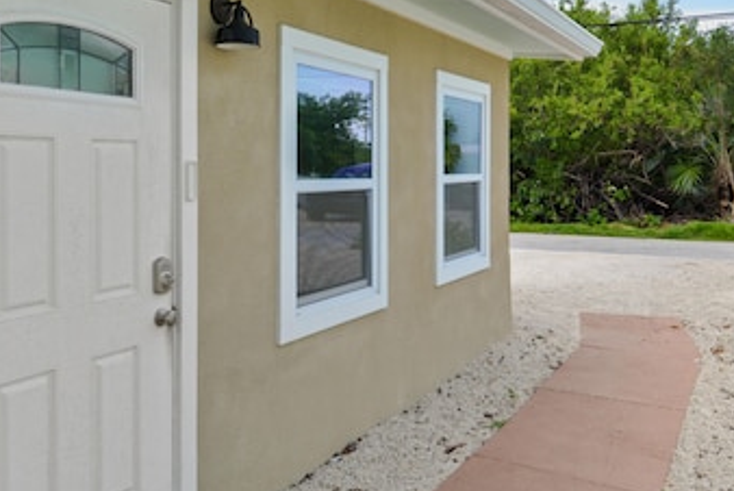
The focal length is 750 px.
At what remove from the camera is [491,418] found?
4.98 metres

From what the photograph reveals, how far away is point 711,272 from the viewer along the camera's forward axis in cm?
1188

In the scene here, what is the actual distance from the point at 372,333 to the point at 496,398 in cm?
130

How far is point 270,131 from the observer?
3587 millimetres

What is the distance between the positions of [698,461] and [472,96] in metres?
3.22

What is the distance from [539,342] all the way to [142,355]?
16.3 feet

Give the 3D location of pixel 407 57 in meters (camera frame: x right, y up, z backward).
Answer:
(0.26, 1.23, -4.99)

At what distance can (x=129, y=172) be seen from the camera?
8.93 ft

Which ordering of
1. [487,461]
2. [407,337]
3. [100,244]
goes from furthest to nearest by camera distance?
[407,337] > [487,461] > [100,244]

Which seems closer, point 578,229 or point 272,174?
point 272,174

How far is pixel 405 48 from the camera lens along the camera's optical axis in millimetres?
4955

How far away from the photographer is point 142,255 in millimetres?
2793

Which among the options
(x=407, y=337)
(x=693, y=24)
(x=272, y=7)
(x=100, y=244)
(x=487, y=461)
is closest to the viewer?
(x=100, y=244)

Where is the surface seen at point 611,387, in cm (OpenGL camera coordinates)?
(181, -106, -569)

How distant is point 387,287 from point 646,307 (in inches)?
213

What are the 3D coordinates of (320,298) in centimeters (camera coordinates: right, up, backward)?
(-26, -30, -415)

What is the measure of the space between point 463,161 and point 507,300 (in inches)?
66.1

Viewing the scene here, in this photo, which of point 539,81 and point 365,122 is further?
point 539,81

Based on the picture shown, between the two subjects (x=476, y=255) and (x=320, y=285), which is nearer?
(x=320, y=285)

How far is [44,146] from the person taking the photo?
7.81 feet

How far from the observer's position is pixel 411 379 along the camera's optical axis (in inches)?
203

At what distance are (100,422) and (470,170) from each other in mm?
4307

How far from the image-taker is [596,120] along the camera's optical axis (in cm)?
1872
